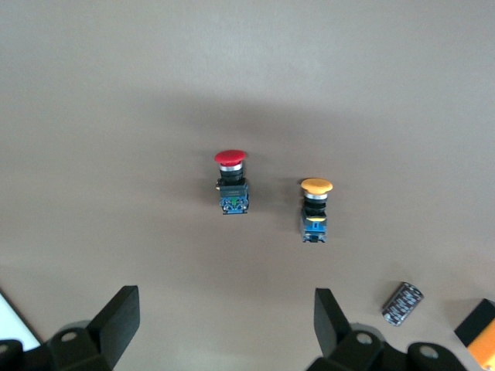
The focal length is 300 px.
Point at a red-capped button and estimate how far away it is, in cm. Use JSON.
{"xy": [230, 158], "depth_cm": 36.6}
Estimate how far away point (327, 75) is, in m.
0.354
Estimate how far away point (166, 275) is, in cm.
45.5
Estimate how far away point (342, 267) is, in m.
0.444
